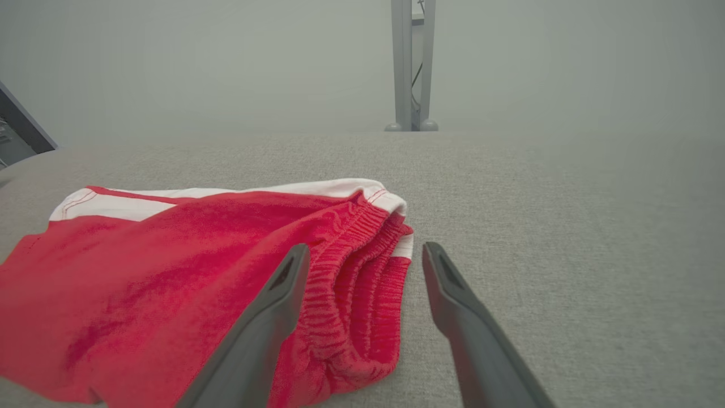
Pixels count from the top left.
Operator: Checking: how far is point (x=77, y=64) from my camera right now? Answer in a sentence.
Robot: In camera coordinates, point (x=77, y=64) has a depth of 60.1 cm.
Operator: Checking: how far is point (x=122, y=185) from my camera right now? Answer in a sentence.
Robot: In camera coordinates, point (x=122, y=185) has a depth of 29.5 cm.
Operator: Checking: how far is point (x=327, y=191) from my camera right now? Answer in a sentence.
Robot: In camera coordinates, point (x=327, y=191) has a depth of 16.6 cm.
Operator: Checking: how far is point (x=325, y=89) from my camera right now? Answer in a sentence.
Robot: In camera coordinates, point (x=325, y=89) has a depth of 58.6 cm.
Operator: Checking: how far is point (x=426, y=118) from my camera right now? Answer in a sentence.
Robot: In camera coordinates, point (x=426, y=118) has a depth of 61.4 cm.
Operator: Checking: how far is point (x=622, y=374) from my camera right now? Answer in a sentence.
Robot: In camera coordinates, point (x=622, y=374) has a depth of 12.7 cm.
Operator: Work out how far point (x=413, y=311) is from the camera's viewpoint. Answer in a sentence.
Robot: Judging by eye, point (x=413, y=311) is 15.8 cm from the camera.
Operator: What's the length of the vector from point (x=325, y=89) to point (x=327, y=191)? Answer in a sentence.
Robot: The distance of point (x=325, y=89) from point (x=327, y=191) is about 50.2 cm.
